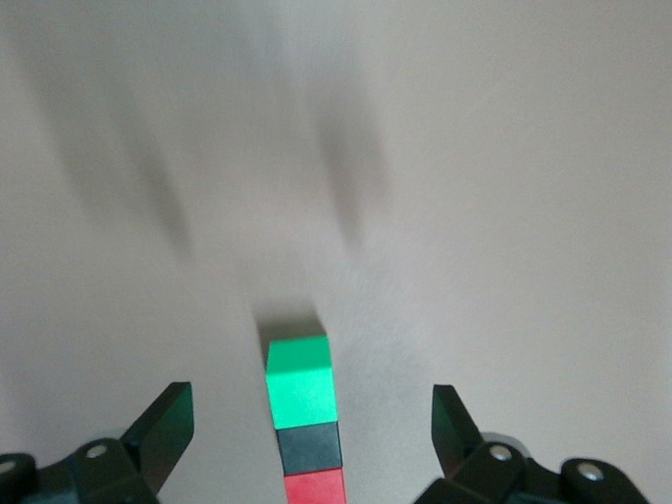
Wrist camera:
Is the green cube positioned less than 2 cm from the arm's fingertips? True or false? -> False
